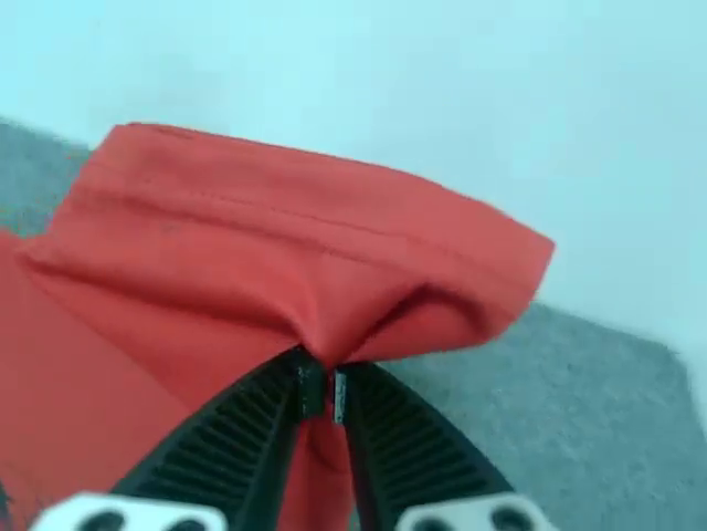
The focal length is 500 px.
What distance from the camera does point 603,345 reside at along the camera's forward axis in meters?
0.568

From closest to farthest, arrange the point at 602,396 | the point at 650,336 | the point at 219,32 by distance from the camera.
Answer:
the point at 219,32
the point at 602,396
the point at 650,336

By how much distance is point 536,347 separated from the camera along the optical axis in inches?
20.87

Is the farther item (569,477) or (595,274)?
(595,274)

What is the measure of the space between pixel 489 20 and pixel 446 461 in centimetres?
37.8

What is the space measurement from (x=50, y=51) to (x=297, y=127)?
0.221 metres

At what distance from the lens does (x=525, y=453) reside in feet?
1.467

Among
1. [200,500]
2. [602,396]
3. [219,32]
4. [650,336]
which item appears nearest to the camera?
[200,500]

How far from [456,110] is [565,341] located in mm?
284

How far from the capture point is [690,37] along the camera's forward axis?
1.229 ft

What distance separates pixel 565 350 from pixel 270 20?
43.4 centimetres

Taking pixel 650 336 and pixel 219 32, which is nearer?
pixel 219 32

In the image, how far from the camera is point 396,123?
45.3cm

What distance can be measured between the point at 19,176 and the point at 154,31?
6.98 inches

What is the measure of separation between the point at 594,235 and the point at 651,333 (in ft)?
0.584

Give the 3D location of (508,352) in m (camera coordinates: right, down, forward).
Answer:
(0.148, 0.089, 0.512)

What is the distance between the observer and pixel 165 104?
460mm

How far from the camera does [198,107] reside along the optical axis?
46.0 cm

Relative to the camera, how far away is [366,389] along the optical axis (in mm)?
113

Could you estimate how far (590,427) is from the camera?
489 mm

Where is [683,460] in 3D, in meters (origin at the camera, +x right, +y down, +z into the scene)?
(0.323, 0.197, 0.504)

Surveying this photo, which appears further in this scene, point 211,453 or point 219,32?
point 219,32

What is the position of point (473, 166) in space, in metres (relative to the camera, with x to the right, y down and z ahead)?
(0.105, -0.095, 0.478)
